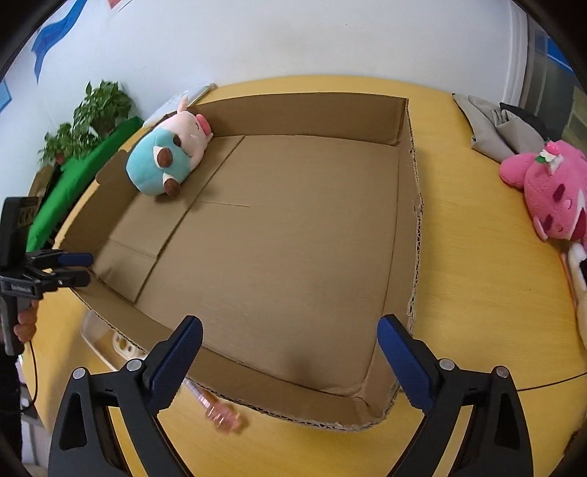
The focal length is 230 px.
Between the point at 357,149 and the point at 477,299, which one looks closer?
the point at 477,299

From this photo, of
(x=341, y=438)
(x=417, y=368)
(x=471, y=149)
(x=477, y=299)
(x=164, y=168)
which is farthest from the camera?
(x=471, y=149)

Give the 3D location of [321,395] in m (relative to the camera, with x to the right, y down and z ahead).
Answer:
(0.021, 0.099, 0.132)

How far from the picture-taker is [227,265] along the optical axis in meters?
0.206

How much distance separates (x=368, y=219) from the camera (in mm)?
208

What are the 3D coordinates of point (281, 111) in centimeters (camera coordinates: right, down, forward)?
(-1.3, -19.5, 26.7)

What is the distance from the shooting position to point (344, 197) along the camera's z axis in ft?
0.738

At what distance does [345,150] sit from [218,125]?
0.680 ft

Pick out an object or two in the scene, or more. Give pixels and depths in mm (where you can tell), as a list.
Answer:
- shallow cardboard box [413,206]
- pink plush bear [554,191]
- white-rimmed tray [106,341]: 187 mm
- white plush toy [578,264]

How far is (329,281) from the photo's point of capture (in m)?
0.183

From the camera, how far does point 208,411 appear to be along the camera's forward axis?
0.145m

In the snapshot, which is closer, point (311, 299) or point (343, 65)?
point (311, 299)

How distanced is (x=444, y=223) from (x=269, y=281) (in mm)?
194

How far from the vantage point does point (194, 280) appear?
20.3 cm

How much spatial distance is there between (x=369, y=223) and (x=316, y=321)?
4.16 inches

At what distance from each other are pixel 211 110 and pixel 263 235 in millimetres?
239

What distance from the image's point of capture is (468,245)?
0.609 feet

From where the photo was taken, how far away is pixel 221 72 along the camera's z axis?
2.082 feet
